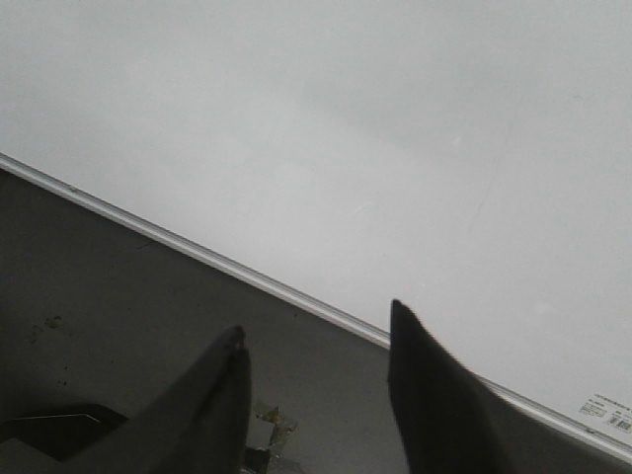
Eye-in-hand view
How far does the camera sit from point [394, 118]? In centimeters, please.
It's about 34.3 cm away.
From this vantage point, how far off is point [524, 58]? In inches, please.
About 11.7 in from the camera.
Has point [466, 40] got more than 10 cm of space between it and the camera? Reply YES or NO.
YES
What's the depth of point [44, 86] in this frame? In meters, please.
It's about 0.433 m away.
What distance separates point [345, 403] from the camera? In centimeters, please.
Depth: 107.3 cm.
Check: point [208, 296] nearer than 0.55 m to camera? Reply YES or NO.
NO
